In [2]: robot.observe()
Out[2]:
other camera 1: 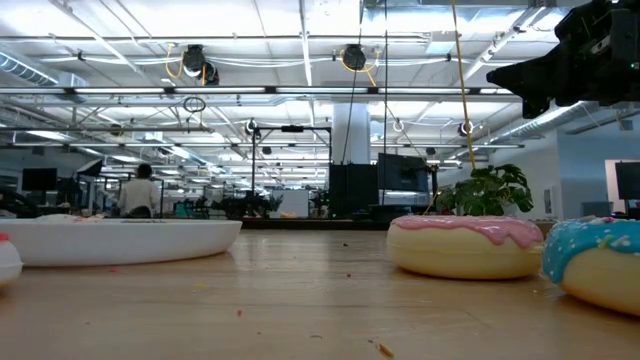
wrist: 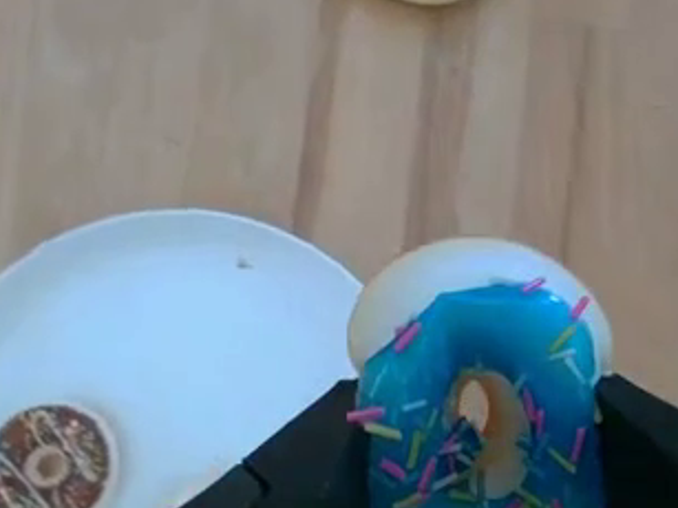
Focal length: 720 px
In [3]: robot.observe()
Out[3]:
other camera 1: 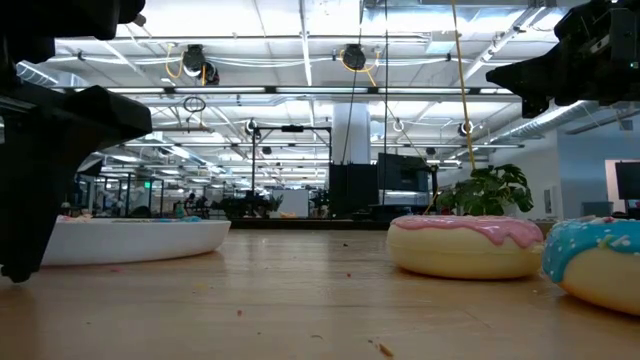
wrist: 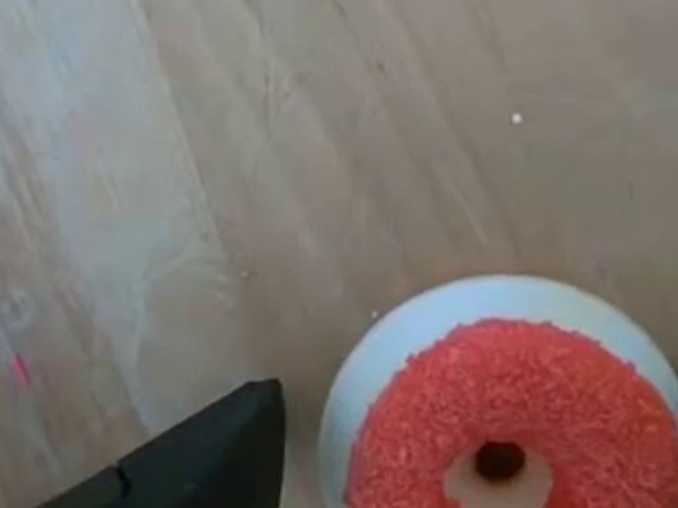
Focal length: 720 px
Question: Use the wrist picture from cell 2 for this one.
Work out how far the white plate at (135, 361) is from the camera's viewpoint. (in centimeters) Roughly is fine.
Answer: 29 cm

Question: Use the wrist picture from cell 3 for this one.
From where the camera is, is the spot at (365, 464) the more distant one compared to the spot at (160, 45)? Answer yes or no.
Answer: No

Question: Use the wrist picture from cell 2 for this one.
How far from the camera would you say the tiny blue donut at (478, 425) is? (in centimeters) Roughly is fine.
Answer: 10 cm

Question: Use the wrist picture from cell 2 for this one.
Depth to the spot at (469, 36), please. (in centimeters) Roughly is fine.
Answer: 33 cm

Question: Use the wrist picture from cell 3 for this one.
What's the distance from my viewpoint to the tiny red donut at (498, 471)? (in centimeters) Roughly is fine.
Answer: 9 cm

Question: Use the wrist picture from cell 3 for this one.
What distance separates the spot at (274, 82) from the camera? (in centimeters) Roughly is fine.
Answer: 11 cm

